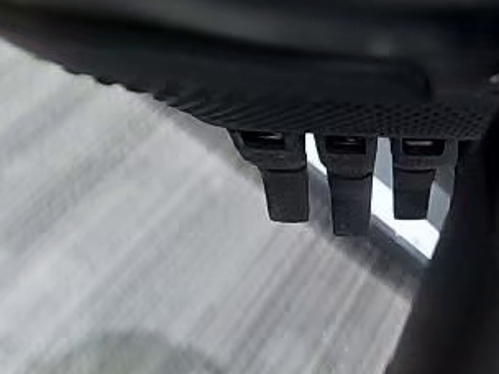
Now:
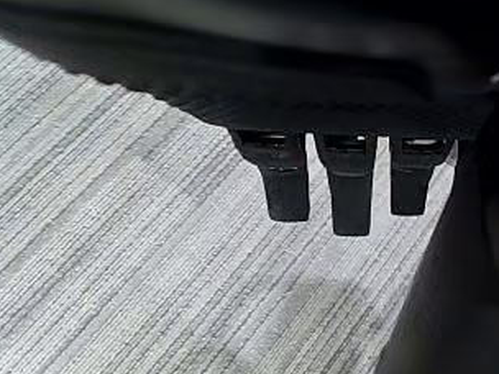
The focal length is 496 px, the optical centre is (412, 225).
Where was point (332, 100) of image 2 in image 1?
on the gripper
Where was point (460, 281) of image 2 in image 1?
on the gripper
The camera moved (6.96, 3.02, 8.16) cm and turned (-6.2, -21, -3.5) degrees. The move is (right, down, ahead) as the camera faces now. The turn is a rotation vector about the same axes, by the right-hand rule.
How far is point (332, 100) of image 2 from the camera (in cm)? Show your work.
In image 1: it moves with the camera, so can't triangulate
Estimated depth ~ 7.0 cm
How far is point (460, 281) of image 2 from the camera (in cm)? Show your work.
In image 1: it moves with the camera, so can't triangulate
Estimated depth ~ 6.6 cm
